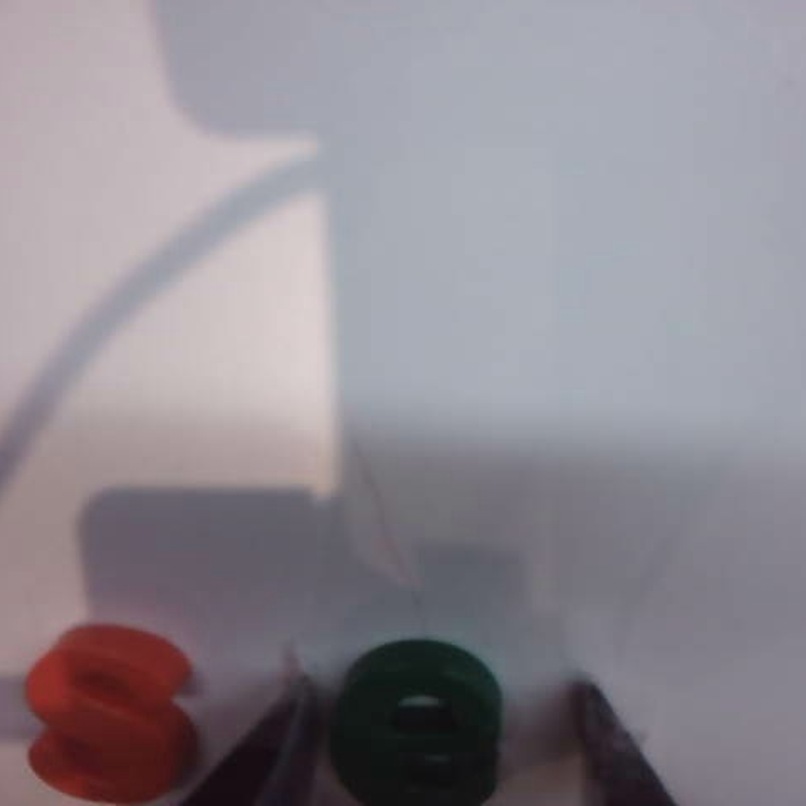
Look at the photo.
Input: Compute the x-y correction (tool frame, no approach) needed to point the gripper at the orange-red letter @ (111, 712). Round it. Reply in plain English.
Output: Needs 0.04m to the left and 0.00m down to point at the orange-red letter @ (111, 712).
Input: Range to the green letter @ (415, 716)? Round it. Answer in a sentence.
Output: That's 0.10m.
